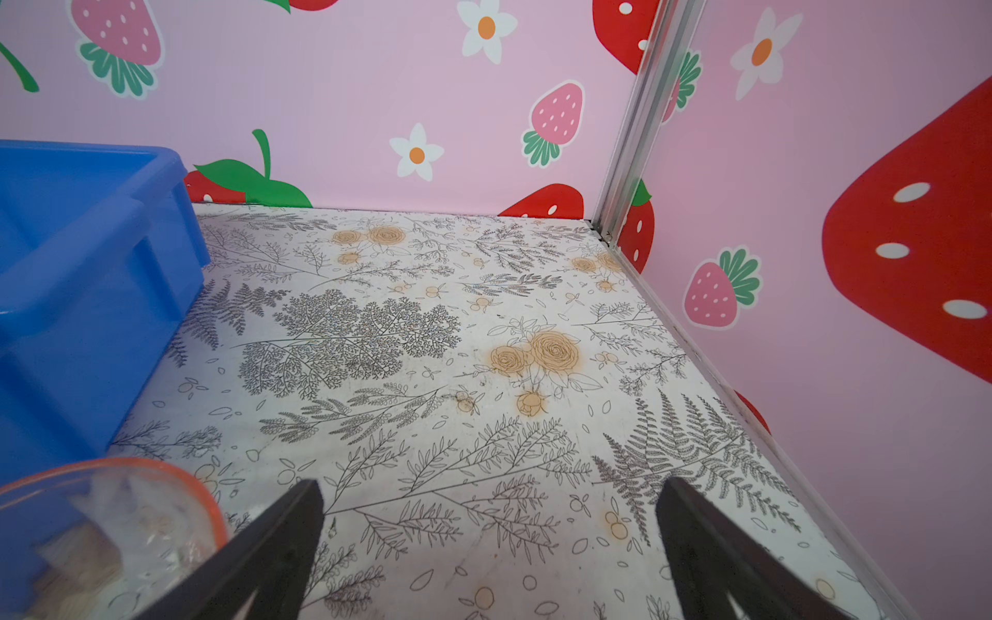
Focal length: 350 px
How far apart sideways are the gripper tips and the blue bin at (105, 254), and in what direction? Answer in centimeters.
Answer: left by 17 cm
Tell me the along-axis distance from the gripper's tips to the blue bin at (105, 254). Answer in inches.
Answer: around 3 in
